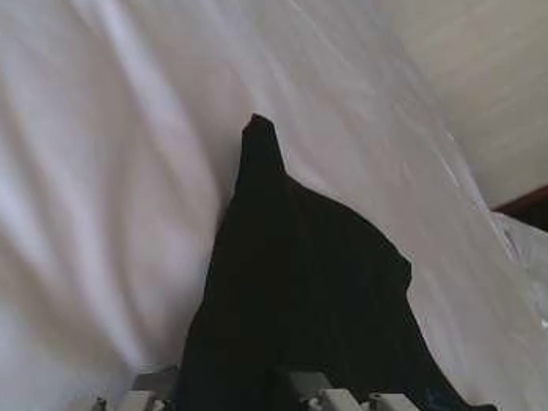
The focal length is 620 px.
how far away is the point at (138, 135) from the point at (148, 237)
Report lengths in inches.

2.1 inches.

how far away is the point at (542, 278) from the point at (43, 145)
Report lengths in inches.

60.1 inches.

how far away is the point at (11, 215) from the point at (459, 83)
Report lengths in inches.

138.4 inches.

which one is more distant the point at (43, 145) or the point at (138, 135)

The point at (138, 135).

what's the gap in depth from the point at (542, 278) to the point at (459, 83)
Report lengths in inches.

75.9 inches.

